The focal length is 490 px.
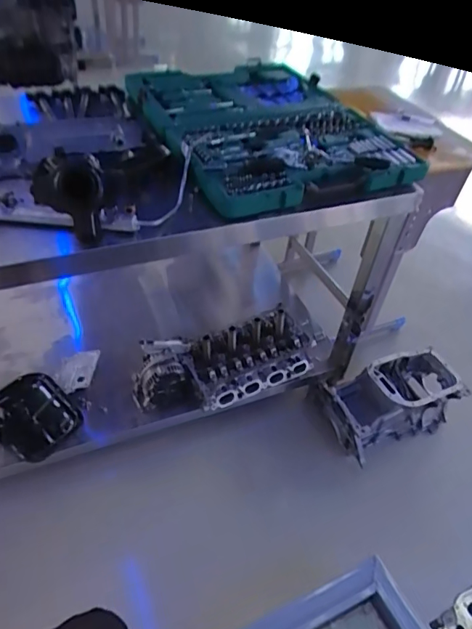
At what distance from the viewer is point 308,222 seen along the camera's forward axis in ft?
3.64

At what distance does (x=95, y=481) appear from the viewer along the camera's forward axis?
1.58 m

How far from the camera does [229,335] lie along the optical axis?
1500 mm

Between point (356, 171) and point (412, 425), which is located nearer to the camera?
point (356, 171)

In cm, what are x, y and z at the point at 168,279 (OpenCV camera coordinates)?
(-25.8, -13.2, 186.7)

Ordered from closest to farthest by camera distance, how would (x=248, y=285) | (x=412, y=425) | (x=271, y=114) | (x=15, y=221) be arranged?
(x=15, y=221) → (x=271, y=114) → (x=412, y=425) → (x=248, y=285)

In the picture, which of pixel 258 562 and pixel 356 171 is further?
pixel 258 562

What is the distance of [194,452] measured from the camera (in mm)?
1628

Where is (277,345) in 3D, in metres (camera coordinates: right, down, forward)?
(0.128, 0.095, 1.493)

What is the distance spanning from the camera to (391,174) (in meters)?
1.08

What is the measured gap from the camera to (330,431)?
1597 mm

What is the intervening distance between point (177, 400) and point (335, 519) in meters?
0.67

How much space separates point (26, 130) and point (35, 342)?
0.80 m

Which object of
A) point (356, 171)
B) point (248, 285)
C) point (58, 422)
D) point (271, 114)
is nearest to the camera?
point (356, 171)

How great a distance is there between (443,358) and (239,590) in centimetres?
100.6

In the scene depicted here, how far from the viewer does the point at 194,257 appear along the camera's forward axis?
5.916 feet

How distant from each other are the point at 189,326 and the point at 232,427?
0.50 m

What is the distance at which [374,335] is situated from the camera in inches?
72.31

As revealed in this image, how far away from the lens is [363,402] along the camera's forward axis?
1.53 meters

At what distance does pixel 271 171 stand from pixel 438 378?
3.090 ft

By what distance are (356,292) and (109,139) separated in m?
0.82

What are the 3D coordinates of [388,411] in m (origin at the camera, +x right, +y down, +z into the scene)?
(0.460, 0.293, 1.472)

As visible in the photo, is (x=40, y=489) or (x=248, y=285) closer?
(x=40, y=489)
